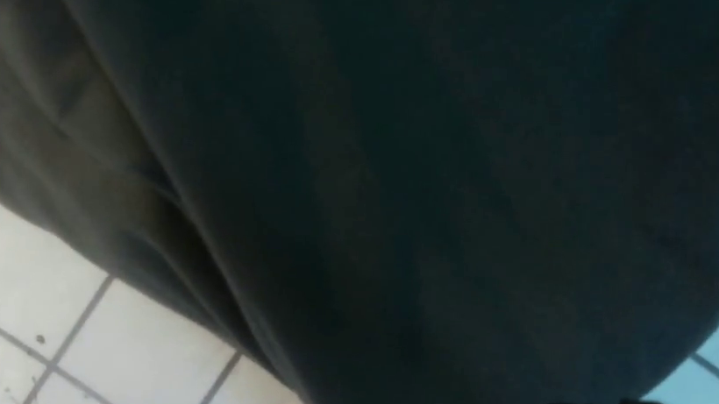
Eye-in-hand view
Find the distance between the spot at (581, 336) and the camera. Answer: 9.0 inches
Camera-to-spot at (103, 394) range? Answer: 10.0 inches
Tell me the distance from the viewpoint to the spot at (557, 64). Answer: 8.9 inches
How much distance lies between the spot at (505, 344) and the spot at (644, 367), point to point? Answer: 1.6 inches
